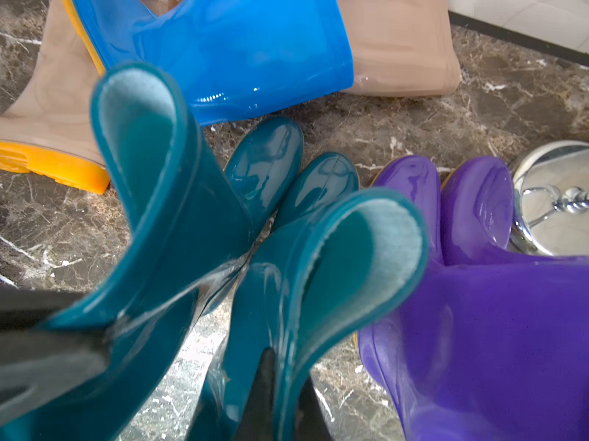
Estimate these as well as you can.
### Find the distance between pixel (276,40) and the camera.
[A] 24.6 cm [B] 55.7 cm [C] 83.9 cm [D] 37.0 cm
[A]

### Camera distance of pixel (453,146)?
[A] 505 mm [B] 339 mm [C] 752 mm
[B]

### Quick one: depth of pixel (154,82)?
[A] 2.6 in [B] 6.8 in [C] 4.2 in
[A]

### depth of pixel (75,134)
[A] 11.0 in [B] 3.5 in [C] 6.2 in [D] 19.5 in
[A]

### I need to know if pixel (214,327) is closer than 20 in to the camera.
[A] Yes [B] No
[A]

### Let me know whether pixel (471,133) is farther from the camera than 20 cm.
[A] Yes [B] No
[A]

